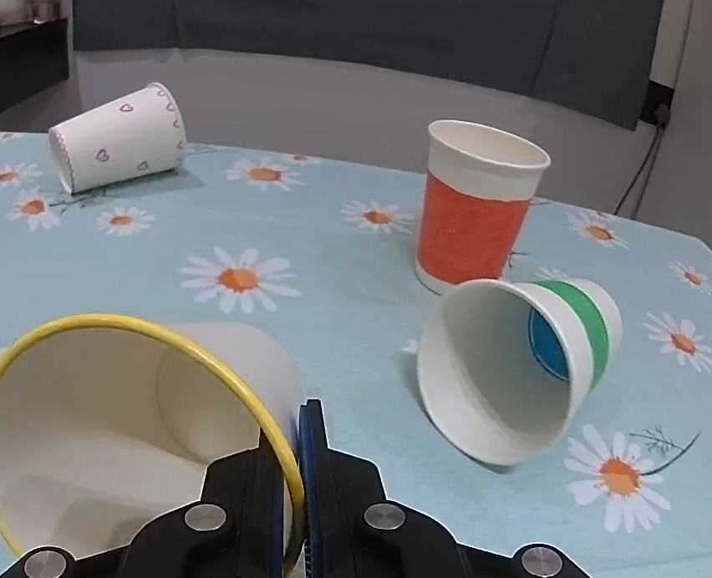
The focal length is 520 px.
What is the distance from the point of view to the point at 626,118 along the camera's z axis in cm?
90.6

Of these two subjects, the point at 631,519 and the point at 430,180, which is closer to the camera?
the point at 631,519

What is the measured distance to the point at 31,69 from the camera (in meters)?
0.750

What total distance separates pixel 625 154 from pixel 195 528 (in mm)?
1110

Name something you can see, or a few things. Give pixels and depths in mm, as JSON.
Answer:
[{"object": "white heart-print cup", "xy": [123, 139], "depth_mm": 326}, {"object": "green-banded cup", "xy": [520, 368], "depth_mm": 254}, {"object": "orange cup", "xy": [478, 205], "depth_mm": 262}, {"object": "daisy tablecloth", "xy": [332, 276], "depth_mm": 301}]

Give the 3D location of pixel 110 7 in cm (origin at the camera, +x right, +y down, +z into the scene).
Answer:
(-45.6, -55.3, 80.9)

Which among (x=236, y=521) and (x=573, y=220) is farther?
(x=573, y=220)

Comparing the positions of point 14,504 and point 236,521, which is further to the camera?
point 14,504

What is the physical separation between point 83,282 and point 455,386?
0.201 m

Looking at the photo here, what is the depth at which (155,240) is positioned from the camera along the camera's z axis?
30.2cm

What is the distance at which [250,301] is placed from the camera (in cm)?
26.7

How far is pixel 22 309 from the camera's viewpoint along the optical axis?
22.6 cm

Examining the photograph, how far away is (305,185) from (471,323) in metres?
0.220

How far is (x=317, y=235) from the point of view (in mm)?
339

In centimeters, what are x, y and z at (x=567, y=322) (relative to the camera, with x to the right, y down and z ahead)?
(7.8, 1.2, 17.9)

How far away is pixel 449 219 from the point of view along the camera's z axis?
27.6cm

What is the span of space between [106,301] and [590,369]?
0.230 m

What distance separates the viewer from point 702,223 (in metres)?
0.781
